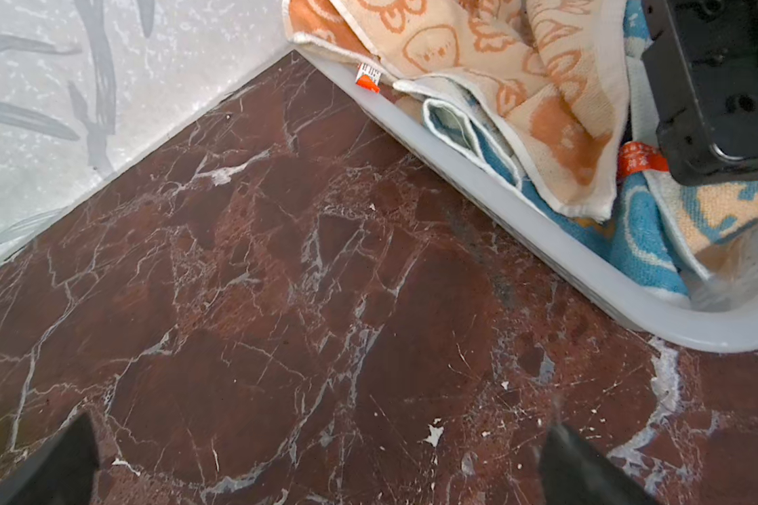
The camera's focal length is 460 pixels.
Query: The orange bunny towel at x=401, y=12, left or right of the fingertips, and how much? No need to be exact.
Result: 0.08m right to line up with the orange bunny towel at x=401, y=12.
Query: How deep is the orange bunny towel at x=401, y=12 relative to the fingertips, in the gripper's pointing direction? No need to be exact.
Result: About 0.34m along the axis.
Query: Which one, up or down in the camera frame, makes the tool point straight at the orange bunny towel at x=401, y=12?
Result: Looks like up.
